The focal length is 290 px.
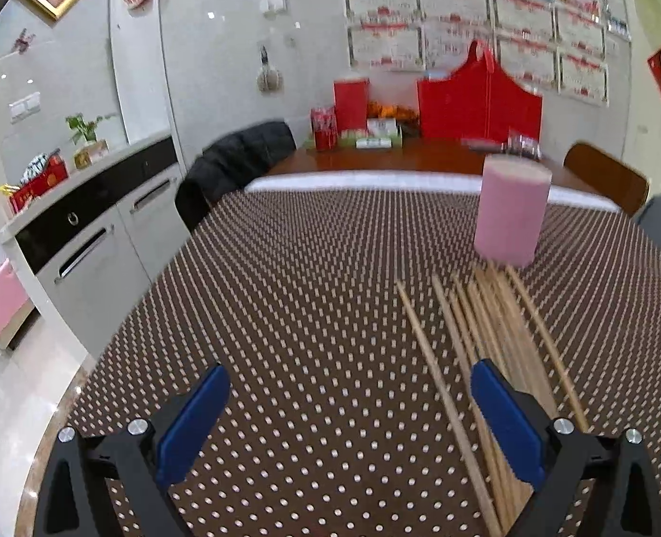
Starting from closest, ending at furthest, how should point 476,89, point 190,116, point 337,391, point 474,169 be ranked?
1. point 337,391
2. point 474,169
3. point 476,89
4. point 190,116

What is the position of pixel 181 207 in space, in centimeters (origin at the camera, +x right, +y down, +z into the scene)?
(-33.8, -13.9, 59.6)

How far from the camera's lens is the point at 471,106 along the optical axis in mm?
723

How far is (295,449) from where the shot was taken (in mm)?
168

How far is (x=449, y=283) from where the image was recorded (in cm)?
28.3

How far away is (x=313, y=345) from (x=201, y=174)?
502 mm

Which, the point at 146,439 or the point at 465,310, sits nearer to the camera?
the point at 146,439

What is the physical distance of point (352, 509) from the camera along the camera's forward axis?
131 mm

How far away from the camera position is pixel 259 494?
0.470 ft

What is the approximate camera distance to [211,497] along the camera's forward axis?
13.9cm

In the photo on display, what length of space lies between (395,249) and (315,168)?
380mm

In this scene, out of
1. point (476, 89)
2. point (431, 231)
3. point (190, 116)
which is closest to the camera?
point (431, 231)

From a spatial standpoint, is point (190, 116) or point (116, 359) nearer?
point (116, 359)

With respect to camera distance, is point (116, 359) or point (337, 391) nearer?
point (337, 391)

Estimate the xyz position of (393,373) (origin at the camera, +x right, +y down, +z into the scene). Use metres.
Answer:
(0.048, 0.080, 0.210)

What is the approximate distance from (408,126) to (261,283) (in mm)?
808

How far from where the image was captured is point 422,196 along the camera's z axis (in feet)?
1.486

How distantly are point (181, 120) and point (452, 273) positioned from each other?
1345 mm

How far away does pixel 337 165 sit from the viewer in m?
0.640

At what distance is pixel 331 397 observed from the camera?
200 mm

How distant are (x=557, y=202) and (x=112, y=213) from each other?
1.315m

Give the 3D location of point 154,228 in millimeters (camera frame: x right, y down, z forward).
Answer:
(-761, -177, 1097)
